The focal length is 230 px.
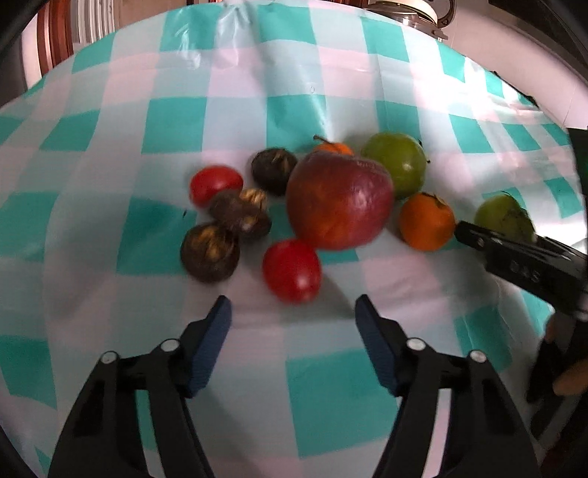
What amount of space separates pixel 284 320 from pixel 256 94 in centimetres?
19.1

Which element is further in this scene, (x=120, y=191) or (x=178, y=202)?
(x=178, y=202)

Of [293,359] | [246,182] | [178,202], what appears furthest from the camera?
[246,182]

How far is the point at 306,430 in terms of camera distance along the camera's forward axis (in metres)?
0.085

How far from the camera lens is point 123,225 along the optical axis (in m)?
0.123

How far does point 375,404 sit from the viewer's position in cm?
9.4

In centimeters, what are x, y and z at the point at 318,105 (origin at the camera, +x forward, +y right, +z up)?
(18.1, 2.1, 12.0)

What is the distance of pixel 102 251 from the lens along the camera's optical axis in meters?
0.113

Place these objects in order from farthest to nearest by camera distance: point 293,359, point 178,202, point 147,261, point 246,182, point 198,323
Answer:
point 246,182, point 178,202, point 147,261, point 293,359, point 198,323

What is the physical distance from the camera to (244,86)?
0.178 m

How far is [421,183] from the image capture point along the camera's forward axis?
162 mm

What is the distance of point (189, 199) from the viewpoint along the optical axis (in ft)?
0.552

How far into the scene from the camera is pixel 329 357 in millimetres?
111

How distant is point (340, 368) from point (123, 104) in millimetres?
270

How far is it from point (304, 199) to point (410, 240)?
8.8 centimetres

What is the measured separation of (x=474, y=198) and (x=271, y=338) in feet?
0.789

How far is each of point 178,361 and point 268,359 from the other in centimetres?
5.4

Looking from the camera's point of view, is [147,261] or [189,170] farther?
[189,170]

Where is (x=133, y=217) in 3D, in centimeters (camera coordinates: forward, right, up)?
(12.9, -10.9, 1.5)

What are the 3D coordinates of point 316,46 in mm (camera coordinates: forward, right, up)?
(159, 21, 182)

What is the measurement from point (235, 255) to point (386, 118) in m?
0.194

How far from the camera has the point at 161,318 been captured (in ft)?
0.381

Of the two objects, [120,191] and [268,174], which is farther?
[268,174]
